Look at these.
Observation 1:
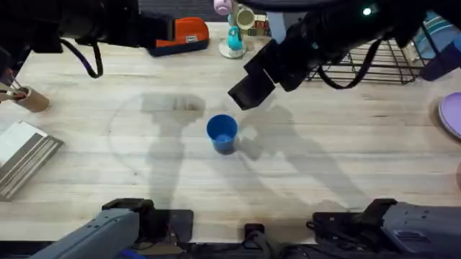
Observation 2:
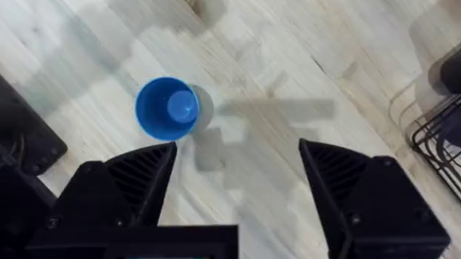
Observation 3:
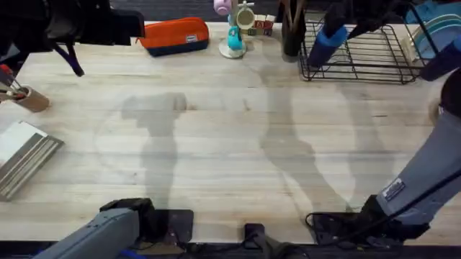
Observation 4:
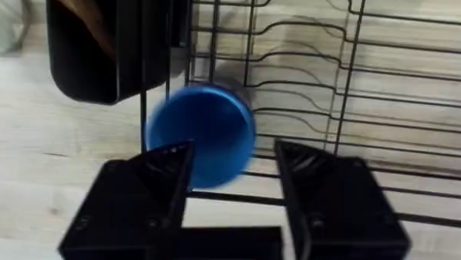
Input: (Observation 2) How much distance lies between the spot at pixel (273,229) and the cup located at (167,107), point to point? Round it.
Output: 26 cm.
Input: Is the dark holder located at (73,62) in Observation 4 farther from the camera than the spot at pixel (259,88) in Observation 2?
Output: No.
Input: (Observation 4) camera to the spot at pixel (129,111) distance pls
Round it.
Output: 35 cm.
